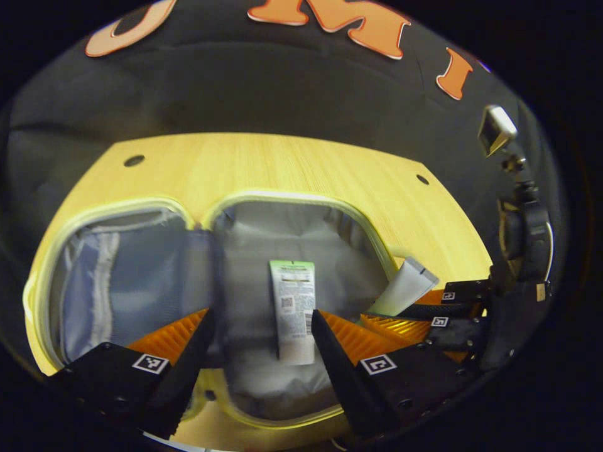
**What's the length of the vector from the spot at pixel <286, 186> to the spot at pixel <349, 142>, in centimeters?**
30 cm

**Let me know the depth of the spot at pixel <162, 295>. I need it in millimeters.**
146 mm

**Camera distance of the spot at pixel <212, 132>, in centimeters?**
41 cm

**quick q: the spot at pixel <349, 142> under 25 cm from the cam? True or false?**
false

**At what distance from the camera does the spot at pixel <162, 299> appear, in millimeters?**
144 mm

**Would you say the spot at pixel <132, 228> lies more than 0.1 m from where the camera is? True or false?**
true

